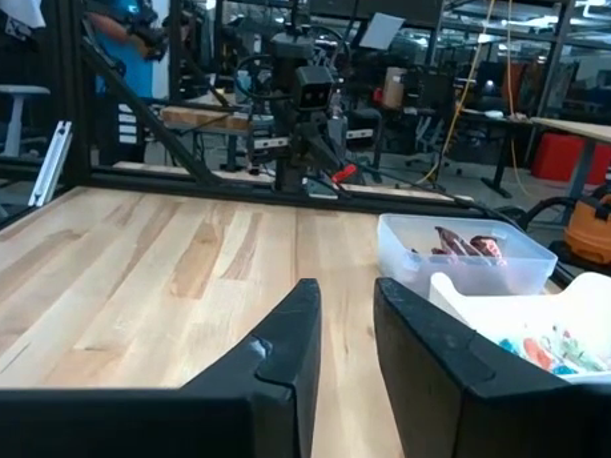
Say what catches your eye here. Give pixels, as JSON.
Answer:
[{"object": "person", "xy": [133, 32]}]

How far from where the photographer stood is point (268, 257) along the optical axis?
1.824 feet

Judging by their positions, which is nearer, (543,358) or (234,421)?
(234,421)

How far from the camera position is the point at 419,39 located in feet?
12.465

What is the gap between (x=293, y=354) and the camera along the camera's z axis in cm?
6.7

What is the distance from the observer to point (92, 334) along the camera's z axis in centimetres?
37.7

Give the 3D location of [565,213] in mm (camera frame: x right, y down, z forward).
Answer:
(2027, -121, 3311)

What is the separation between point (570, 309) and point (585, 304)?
0.014 meters

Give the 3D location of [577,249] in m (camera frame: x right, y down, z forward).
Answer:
(1.800, 0.136, 2.808)

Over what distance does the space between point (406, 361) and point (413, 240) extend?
1.653 feet

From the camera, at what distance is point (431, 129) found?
13.247ft

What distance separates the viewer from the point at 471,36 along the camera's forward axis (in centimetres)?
383.0

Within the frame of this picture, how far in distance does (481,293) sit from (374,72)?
3.707 meters

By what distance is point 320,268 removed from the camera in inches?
21.52

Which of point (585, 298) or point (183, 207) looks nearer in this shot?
point (585, 298)

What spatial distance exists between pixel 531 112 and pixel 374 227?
13.045 feet

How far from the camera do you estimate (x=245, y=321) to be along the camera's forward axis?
0.419 metres

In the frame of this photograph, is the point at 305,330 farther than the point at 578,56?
No
